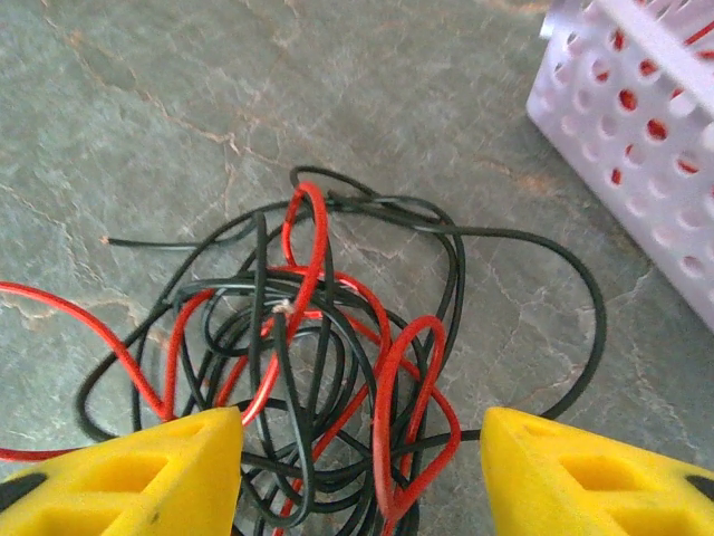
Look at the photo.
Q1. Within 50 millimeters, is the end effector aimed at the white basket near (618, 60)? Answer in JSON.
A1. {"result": false}

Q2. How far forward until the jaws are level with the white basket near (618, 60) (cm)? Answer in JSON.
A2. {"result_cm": 9.1}

